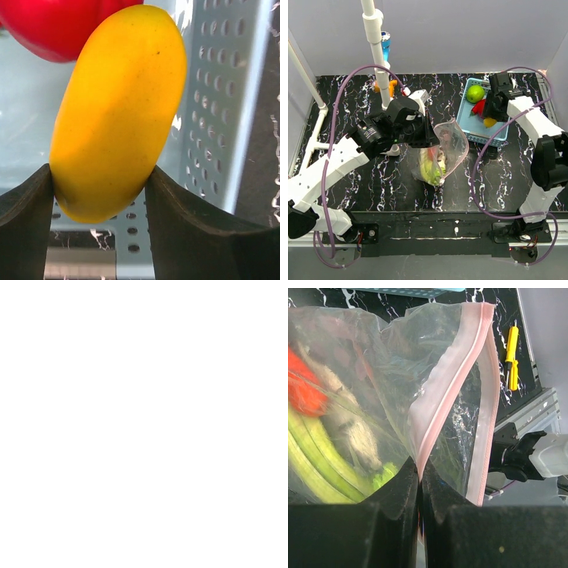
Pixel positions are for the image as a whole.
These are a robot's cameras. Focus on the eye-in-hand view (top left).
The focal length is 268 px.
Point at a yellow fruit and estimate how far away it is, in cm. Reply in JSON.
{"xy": [119, 108], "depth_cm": 10.1}
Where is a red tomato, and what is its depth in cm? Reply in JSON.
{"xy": [55, 15], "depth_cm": 12.5}
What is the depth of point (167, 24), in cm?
9.9
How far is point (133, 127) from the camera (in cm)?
10.6
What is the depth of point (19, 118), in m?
0.22
